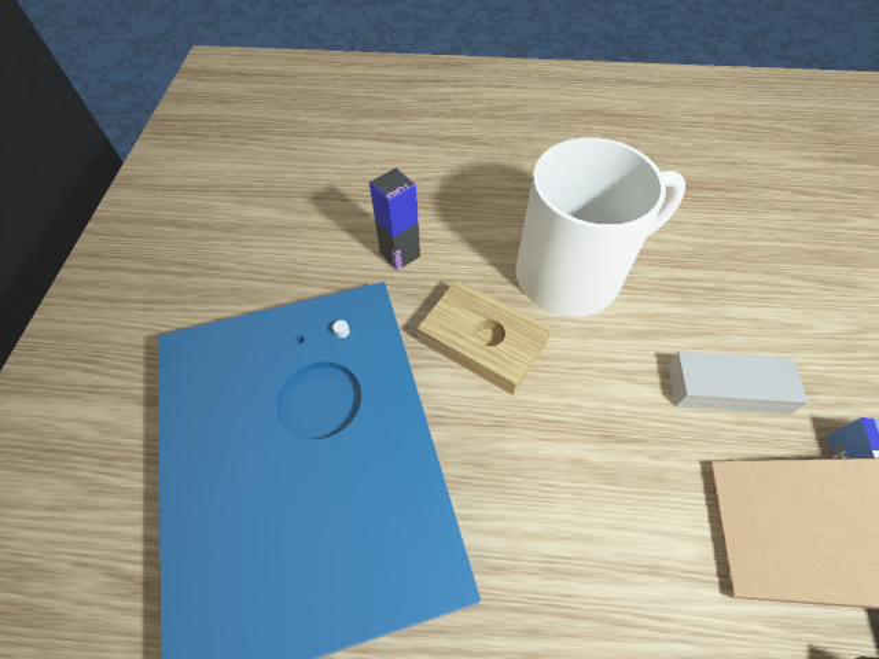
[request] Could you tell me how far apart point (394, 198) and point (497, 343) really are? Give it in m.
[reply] ~0.119 m
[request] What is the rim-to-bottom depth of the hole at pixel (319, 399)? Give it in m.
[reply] ~0.008 m
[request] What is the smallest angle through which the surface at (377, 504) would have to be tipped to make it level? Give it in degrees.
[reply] ~0°
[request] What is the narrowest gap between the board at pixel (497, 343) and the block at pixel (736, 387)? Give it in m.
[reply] ~0.082 m
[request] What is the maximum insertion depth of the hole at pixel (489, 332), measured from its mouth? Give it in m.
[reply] ~0.012 m
